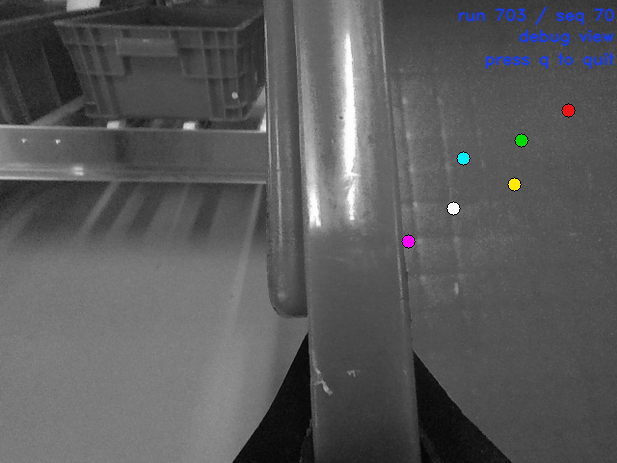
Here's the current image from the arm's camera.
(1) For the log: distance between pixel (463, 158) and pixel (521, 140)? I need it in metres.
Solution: 0.037 m
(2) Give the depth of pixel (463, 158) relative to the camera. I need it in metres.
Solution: 0.227 m
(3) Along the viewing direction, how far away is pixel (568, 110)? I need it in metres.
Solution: 0.239 m
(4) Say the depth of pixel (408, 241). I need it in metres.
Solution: 0.234 m
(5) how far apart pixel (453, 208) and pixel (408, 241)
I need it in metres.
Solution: 0.032 m
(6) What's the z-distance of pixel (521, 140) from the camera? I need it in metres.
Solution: 0.229 m
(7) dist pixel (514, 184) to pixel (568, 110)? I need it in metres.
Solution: 0.065 m
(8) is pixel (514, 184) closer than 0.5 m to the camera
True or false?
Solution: True
